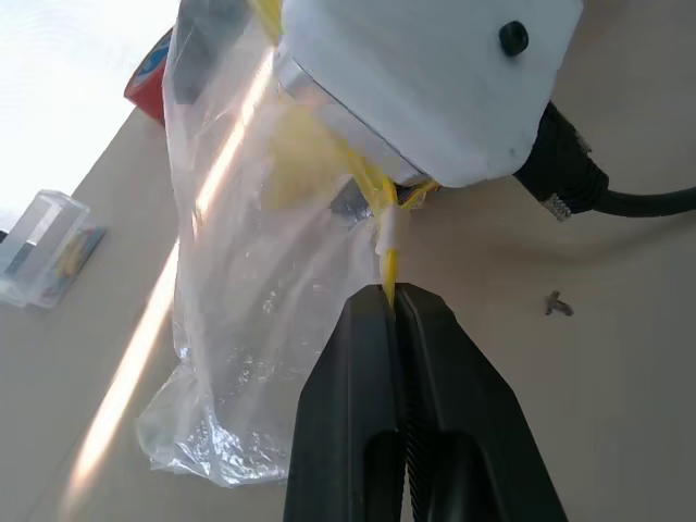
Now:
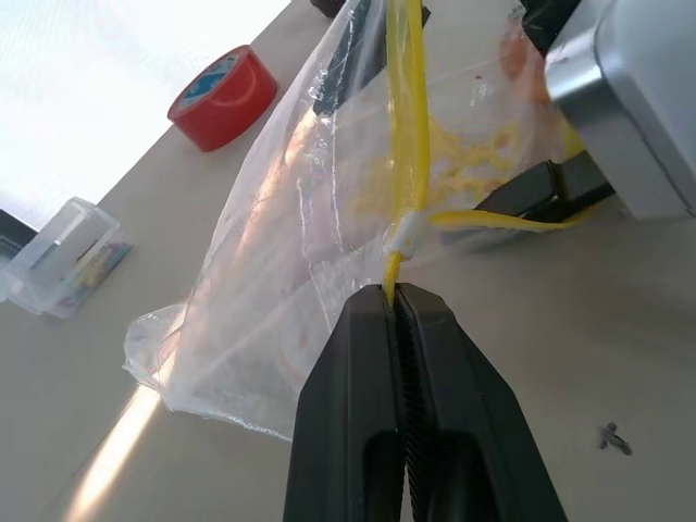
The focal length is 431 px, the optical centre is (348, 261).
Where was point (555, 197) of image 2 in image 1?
moved
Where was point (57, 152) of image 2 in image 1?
[22, 152]
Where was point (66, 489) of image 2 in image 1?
[68, 460]
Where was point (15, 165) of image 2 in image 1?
out of view
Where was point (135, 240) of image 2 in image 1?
[109, 225]
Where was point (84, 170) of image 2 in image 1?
[53, 167]
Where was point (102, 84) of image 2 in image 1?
[57, 75]
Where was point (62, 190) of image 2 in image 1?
[35, 190]
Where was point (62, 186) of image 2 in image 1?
[34, 186]
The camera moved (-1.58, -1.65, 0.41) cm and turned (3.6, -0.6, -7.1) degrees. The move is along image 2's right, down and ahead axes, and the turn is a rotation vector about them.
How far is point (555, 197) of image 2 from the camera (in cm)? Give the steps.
Same point in image 1: it moved, so can't triangulate
Depth ≈ 15.0 cm
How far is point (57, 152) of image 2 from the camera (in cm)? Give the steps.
Same point in image 1: (22, 152)
Lens distortion: small
Corrected for the turn = (22, 152) rotated by (-3.6, 0.6, 7.1) degrees = (48, 143)
Disparity in x = 48 − 57 = -9 px, too small to triangulate
Depth ≈ 68.1 cm
